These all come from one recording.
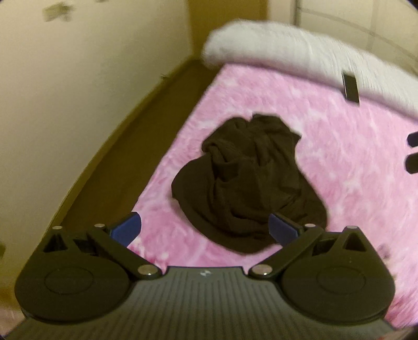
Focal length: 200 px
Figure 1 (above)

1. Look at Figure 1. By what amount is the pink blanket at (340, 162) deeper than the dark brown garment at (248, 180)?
approx. 104 mm
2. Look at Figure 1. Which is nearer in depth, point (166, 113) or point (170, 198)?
point (170, 198)
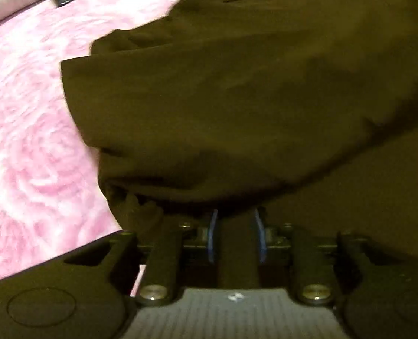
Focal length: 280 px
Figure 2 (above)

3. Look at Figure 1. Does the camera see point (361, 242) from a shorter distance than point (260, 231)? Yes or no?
yes
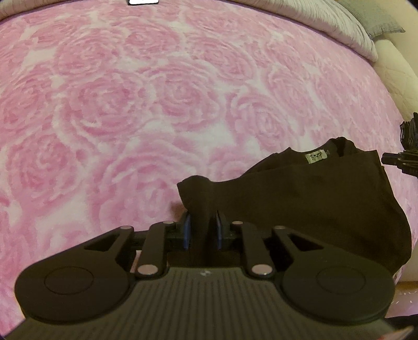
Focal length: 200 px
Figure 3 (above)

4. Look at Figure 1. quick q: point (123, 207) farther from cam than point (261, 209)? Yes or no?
yes
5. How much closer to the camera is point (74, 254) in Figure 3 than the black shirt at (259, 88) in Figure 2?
131 mm
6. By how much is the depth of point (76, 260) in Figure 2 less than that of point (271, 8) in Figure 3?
374 mm
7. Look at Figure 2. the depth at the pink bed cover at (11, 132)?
approx. 221 mm
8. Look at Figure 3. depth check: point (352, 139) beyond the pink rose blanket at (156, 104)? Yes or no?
yes
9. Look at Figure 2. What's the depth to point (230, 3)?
approx. 280 mm
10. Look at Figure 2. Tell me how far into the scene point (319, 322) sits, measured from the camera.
approx. 49 mm
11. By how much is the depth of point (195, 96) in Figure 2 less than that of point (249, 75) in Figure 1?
564 mm
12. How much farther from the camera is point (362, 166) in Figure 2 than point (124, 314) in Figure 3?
125 mm
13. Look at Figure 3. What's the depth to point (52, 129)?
approx. 153 mm
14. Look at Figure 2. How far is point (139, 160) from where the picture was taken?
approx. 157 mm
